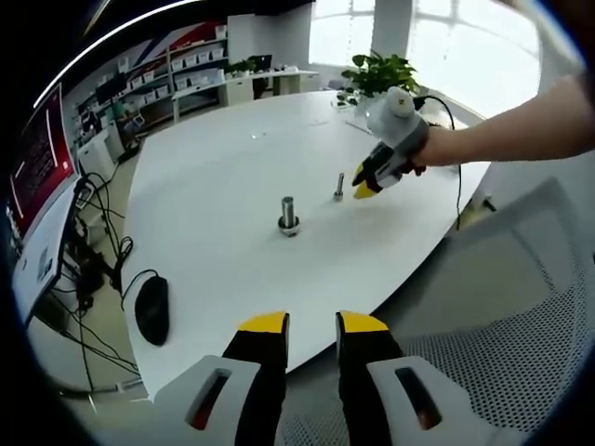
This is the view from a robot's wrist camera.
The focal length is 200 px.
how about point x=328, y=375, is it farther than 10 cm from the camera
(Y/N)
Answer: Y.
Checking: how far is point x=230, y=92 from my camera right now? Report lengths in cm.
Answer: I'd estimate 222.0 cm.
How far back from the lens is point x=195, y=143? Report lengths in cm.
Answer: It's about 58.6 cm away.
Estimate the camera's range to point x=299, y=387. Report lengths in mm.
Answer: Its depth is about 181 mm.
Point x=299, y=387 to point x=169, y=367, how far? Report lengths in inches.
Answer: Looks like 7.3 in.
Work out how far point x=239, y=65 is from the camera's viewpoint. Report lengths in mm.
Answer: Depth: 2356 mm.
